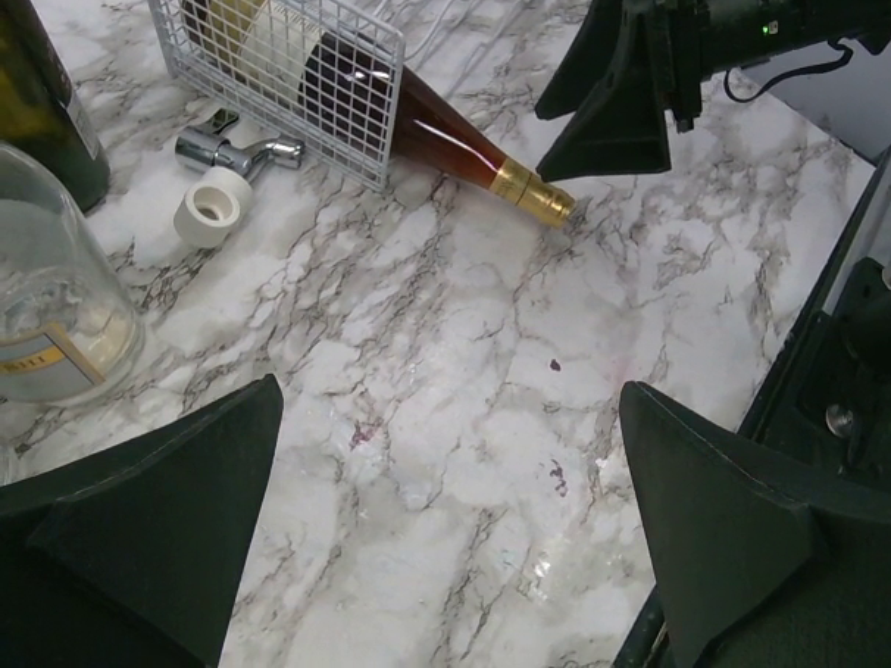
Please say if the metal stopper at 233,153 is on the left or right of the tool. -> left
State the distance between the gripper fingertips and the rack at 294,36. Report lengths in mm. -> 364mm
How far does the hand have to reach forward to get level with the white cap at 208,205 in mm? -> 220mm
